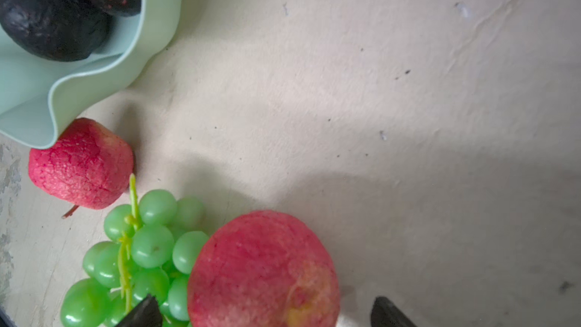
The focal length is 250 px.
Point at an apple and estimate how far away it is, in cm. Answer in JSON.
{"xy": [263, 304], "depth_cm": 7.8}
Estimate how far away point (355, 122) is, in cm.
11.8
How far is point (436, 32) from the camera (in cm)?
10.4
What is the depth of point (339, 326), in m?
0.120
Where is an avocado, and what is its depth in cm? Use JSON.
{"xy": [49, 19], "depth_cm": 15.2}
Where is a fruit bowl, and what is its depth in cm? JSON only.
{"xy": [29, 94], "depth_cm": 17.8}
